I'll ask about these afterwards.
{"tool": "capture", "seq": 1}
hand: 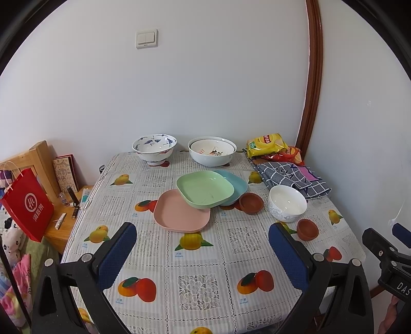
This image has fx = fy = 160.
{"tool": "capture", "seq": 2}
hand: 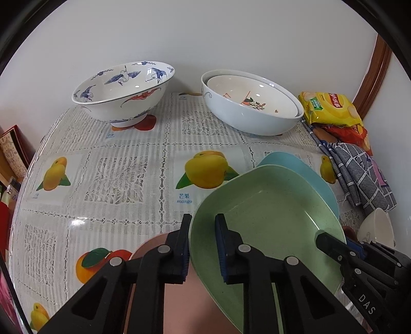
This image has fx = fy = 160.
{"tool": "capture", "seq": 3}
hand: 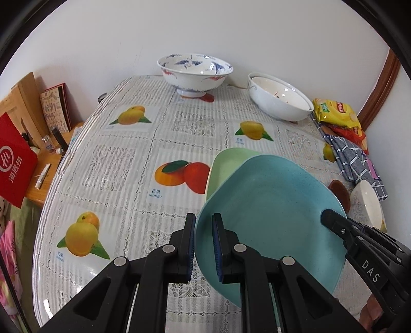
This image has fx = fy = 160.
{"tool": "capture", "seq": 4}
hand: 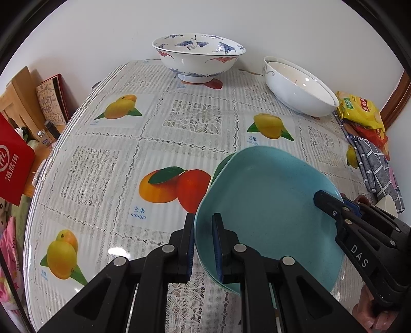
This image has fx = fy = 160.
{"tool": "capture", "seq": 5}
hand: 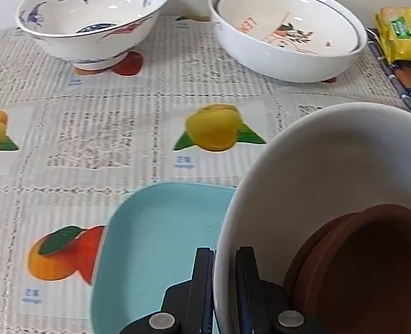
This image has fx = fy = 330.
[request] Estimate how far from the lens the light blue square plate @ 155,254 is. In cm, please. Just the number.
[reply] 22.8
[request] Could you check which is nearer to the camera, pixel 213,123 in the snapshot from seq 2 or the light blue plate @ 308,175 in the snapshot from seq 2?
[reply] light blue plate @ 308,175 in the snapshot from seq 2
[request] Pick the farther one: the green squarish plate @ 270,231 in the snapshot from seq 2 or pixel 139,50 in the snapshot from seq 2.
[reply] pixel 139,50 in the snapshot from seq 2
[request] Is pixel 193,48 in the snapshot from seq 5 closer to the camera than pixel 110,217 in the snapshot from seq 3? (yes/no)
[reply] no
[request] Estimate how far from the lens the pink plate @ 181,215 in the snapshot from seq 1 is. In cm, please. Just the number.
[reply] 41.1
